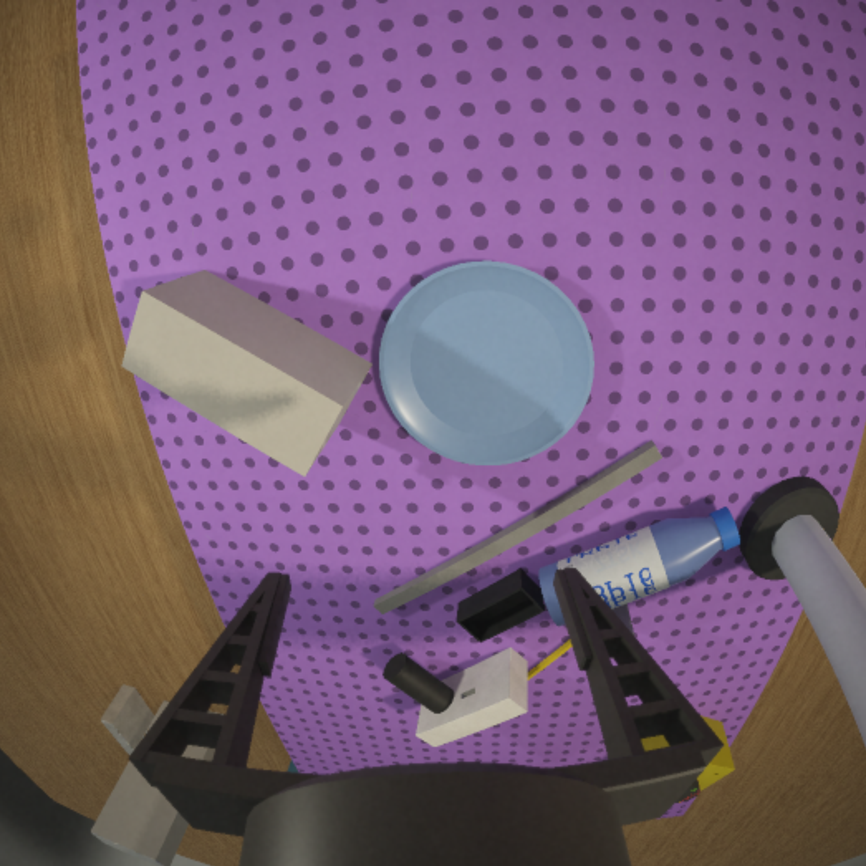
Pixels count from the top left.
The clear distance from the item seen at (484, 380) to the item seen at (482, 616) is 0.100 meters.
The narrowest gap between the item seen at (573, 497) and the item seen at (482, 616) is 0.027 meters.
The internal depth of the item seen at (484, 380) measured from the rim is 0.007 meters.
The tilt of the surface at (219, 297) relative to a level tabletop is 90 deg.
